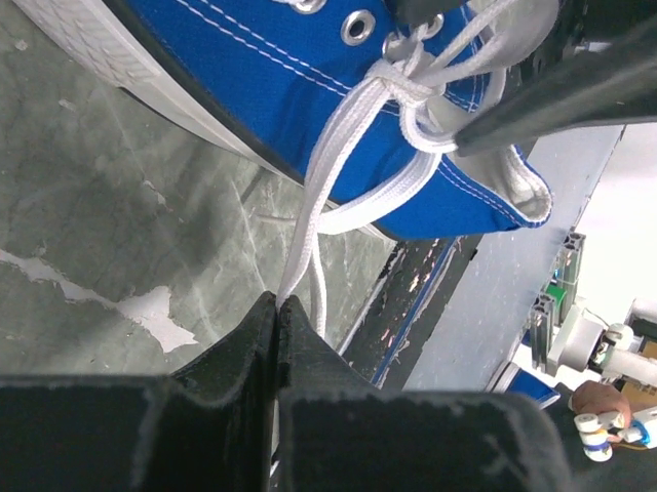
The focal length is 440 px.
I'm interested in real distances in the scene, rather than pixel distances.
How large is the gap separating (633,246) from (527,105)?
1.918 metres

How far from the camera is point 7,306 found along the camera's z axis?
0.358 feet

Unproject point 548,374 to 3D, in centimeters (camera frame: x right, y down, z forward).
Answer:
(47.9, 28.1, 99.3)

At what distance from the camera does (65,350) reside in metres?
0.126

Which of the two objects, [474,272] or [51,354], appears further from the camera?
[474,272]

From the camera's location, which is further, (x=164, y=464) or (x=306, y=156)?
(x=306, y=156)

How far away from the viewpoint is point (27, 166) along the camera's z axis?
10.3 centimetres

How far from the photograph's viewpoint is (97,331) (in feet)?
0.432

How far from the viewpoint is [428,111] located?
5.15 inches

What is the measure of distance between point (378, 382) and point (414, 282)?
0.074m

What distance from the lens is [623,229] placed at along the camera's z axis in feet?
5.260

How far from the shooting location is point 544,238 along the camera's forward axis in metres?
0.608

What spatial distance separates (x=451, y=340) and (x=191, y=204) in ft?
1.088

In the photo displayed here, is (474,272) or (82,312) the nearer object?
(82,312)

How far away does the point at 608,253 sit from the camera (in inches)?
71.51

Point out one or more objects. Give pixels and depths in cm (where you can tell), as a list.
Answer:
- knot (404, 92): 11.8 cm
- white lace (309, 241)

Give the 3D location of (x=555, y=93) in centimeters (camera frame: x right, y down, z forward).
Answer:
(4.4, -3.0, 8.8)

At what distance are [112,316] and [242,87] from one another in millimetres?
81
